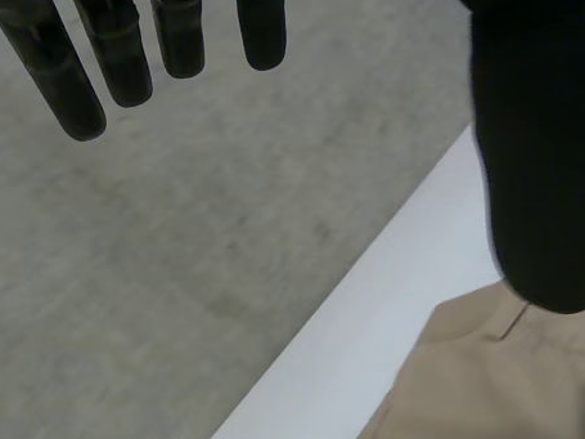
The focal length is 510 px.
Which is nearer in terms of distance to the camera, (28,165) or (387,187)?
(28,165)

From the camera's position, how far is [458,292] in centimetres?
56.0

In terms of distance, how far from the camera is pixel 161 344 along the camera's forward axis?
0.650m

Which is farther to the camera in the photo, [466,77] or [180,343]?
[466,77]

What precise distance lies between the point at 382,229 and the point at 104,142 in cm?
43.0

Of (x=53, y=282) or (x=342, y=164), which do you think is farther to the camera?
(x=342, y=164)

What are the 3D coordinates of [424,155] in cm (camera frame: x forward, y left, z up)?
(85.3, -22.0, 10.7)

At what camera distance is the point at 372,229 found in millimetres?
792

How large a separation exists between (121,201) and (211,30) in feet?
0.940

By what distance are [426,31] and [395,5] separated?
0.070 m

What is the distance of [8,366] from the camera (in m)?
0.580

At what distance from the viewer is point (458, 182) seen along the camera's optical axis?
762mm

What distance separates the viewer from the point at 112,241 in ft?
2.119

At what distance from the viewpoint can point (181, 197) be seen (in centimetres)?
68.9

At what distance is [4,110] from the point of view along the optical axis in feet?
2.032

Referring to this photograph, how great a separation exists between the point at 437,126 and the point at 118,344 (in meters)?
0.615

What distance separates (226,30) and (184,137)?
0.180m

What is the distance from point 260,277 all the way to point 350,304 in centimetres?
13.2

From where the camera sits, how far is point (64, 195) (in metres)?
0.632

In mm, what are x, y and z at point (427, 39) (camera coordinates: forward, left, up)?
(891, -233, 312)

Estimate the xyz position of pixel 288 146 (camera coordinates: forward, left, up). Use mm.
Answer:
(760, 6, 109)
